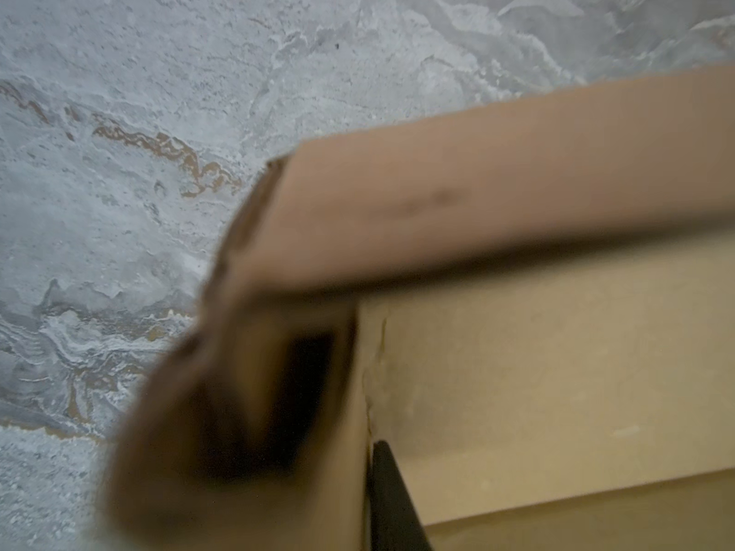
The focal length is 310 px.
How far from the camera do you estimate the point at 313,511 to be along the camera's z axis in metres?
0.068

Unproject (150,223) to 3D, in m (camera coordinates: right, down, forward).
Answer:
(-0.099, -0.022, 0.139)

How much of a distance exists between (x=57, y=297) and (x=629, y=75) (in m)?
0.275

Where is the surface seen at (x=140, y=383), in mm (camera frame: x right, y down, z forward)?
(-104, 46, 138)

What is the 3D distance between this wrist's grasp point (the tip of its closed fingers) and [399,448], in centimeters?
3.0

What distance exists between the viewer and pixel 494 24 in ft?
0.466

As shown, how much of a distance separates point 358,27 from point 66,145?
0.142 metres

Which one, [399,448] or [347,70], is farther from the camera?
[347,70]

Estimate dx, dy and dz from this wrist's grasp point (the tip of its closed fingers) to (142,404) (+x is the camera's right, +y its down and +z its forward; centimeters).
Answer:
(-9.7, 0.1, 4.1)

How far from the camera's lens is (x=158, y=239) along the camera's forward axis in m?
0.139

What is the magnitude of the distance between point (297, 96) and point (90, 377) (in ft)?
0.502

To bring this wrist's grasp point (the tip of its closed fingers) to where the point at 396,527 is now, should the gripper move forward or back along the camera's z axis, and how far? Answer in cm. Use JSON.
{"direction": "back", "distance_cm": 3.1}

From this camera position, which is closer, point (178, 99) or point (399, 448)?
point (399, 448)

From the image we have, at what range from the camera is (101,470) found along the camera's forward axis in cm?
13.8

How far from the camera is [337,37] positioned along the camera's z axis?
141mm

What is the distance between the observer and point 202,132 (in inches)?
5.51

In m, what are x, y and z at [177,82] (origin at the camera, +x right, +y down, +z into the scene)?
(-0.086, -0.082, 0.140)

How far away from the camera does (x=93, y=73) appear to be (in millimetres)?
140

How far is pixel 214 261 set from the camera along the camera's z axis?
13.8 cm

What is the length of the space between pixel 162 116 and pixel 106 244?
0.198ft

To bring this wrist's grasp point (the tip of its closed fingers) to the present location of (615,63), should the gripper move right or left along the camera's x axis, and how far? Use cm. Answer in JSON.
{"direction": "right", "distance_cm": 11.3}

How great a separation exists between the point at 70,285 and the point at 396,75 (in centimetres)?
17.4

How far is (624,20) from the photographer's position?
143 millimetres

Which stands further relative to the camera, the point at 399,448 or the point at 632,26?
the point at 632,26

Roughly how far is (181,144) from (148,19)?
55mm
